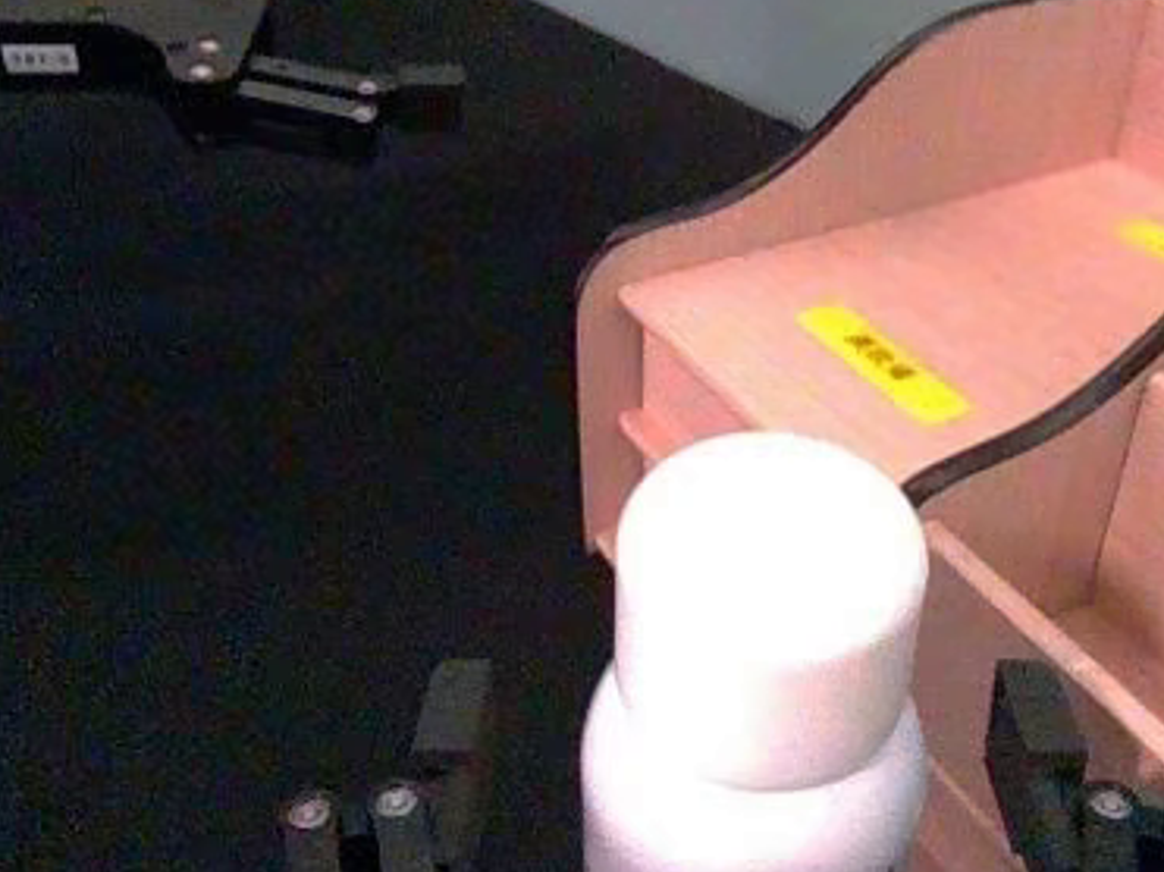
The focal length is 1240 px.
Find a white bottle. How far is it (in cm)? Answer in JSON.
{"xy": [751, 744], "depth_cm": 13.2}
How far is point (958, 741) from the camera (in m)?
0.22
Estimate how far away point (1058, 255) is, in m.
0.33
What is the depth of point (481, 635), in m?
0.32
